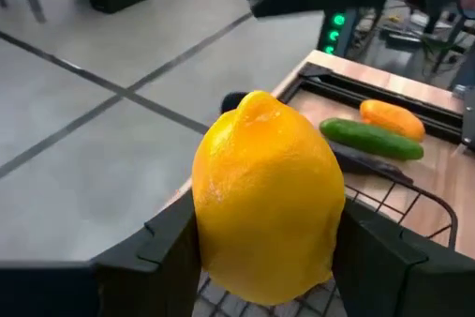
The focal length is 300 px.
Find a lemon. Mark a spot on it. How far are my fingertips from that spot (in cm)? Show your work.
Where the fingertips would meet: at (269, 204), depth: about 11.0 cm
Lemon: at (267, 200), depth: about 7.8 cm
Ahead = object depth - fingertip depth = 7.8 - 11.0 = -3.2 cm
Right of the fingertips: about -0.3 cm
Down from the fingertips: about -0.6 cm
Straight-line distance = sqrt(ahead^2 + right^2 + down^2) = sqrt((-3.2)^2 + (-0.3)^2 + (-0.6)^2) = 3.3 cm
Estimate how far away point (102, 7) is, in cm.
304.2
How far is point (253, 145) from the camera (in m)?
0.08
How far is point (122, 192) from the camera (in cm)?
146.5
